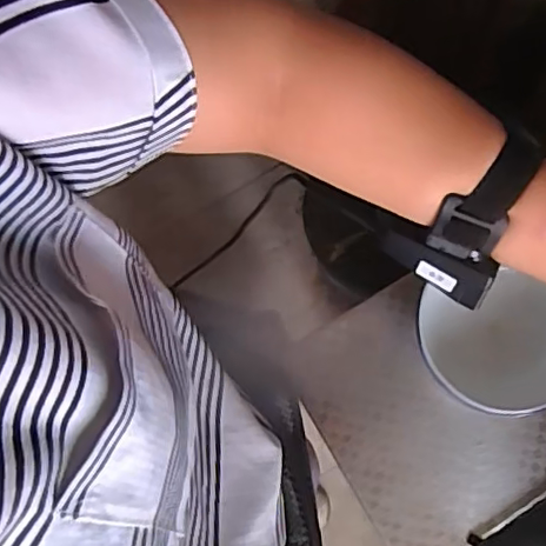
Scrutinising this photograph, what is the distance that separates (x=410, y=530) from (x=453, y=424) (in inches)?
3.61

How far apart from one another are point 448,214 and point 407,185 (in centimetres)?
2.7

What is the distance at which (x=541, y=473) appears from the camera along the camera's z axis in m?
0.53

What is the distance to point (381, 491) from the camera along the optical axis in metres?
0.55

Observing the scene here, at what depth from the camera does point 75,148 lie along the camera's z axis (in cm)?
27.1

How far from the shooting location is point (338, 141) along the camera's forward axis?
12.79 inches

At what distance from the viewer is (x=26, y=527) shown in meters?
0.23

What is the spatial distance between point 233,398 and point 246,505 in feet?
0.21

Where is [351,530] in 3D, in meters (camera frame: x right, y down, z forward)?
(0.160, 0.490, 1.283)

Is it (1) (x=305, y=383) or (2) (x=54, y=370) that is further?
(1) (x=305, y=383)

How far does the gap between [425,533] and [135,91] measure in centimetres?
43.5

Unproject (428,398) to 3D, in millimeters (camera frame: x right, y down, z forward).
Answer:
(136, 106, 554)

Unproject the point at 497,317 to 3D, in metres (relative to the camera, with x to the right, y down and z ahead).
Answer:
(0.184, 0.036, 0.514)

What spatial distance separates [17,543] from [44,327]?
0.07 m

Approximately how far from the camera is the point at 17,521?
22.6 centimetres

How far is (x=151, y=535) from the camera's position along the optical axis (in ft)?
0.94

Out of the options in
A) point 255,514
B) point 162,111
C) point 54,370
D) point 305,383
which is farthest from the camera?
point 305,383

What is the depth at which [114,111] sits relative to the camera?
260 millimetres

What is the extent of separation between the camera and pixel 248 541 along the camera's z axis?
40.5 centimetres

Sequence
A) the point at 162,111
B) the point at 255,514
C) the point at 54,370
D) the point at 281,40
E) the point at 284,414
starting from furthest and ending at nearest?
the point at 284,414
the point at 255,514
the point at 281,40
the point at 162,111
the point at 54,370

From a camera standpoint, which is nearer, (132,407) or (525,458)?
(132,407)

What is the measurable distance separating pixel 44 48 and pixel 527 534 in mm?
678

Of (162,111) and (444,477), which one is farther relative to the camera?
(444,477)
